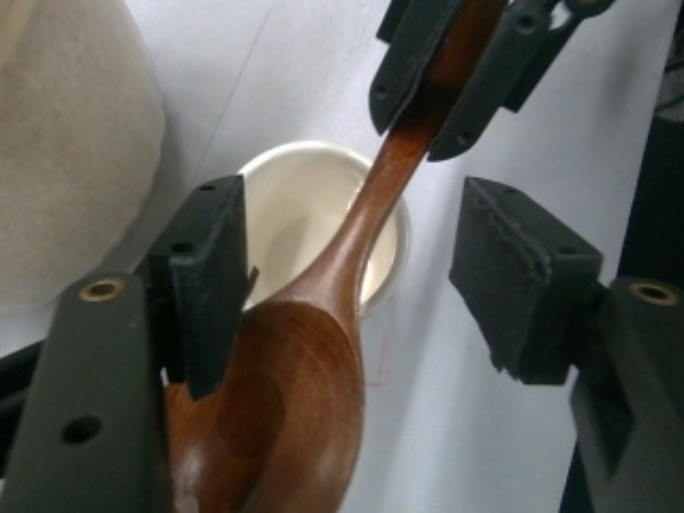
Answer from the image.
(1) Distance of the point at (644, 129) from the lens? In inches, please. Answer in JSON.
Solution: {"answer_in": 9.1}
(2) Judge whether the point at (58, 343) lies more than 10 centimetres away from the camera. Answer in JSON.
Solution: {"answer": false}
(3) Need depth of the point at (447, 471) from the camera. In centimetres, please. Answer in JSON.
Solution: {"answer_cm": 19.6}
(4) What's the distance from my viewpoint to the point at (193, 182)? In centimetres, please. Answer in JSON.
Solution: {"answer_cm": 22.4}
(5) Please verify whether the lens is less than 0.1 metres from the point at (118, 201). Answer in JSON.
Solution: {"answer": false}
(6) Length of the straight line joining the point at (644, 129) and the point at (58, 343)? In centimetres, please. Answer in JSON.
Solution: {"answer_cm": 26.2}
